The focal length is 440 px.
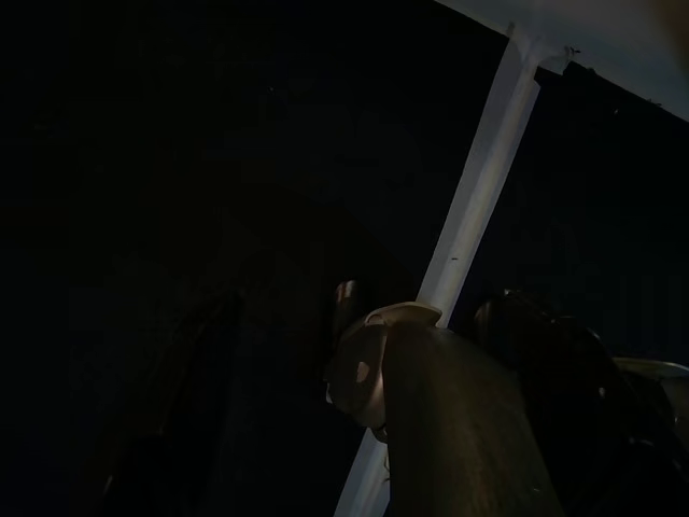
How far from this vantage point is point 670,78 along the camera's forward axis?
2.370 ft

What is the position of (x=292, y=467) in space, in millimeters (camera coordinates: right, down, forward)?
(-87, 331, 687)

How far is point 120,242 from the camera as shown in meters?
0.599

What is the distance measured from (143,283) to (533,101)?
0.645 m

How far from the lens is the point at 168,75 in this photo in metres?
0.588

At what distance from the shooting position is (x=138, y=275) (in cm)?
60.7

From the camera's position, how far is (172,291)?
61.8 centimetres

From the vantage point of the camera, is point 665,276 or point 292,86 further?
point 665,276

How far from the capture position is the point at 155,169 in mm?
597

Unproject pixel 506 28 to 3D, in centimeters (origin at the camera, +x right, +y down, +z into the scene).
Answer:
(24.2, -34.9, 66.8)

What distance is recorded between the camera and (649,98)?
2.363ft

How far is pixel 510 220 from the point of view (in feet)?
2.317

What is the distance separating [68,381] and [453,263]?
0.587m

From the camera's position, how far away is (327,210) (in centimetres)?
64.8

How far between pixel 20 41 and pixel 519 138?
0.702m

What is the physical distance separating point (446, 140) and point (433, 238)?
0.493 feet

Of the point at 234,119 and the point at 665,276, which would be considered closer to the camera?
the point at 234,119

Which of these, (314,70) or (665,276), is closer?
(314,70)

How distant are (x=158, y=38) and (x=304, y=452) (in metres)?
0.635

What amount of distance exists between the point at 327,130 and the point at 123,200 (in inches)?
11.71

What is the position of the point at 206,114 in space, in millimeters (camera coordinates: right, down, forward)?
(-194, -195, 600)
